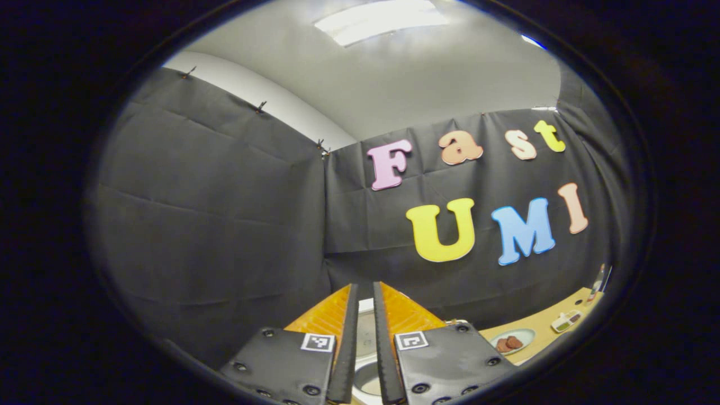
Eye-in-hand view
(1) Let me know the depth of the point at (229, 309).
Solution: ~44.9 centimetres
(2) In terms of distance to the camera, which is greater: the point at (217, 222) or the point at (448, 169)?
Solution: the point at (448, 169)
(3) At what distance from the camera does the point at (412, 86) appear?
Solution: ~182.4 centimetres
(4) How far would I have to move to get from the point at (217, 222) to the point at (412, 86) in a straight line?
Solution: ~257.1 centimetres
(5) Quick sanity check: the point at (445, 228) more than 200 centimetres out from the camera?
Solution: no
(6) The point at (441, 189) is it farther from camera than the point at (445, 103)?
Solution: no
